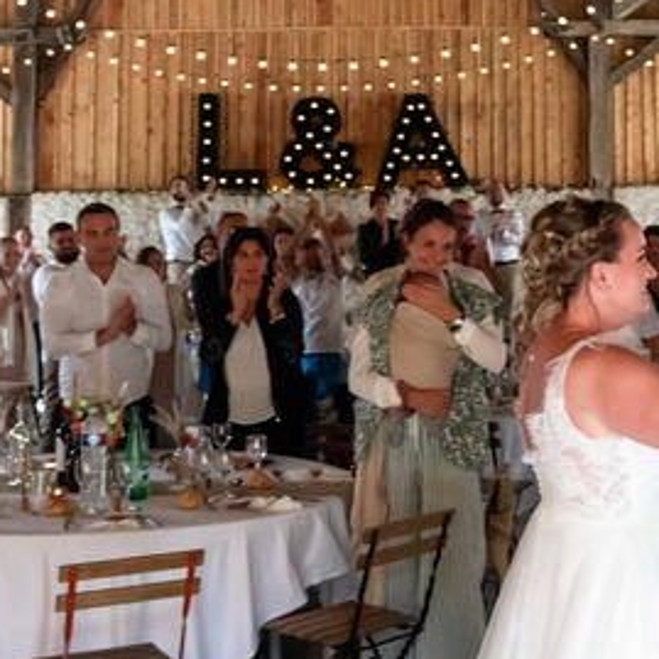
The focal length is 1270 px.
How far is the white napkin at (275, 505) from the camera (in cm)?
430.1
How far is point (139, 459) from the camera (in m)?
4.385
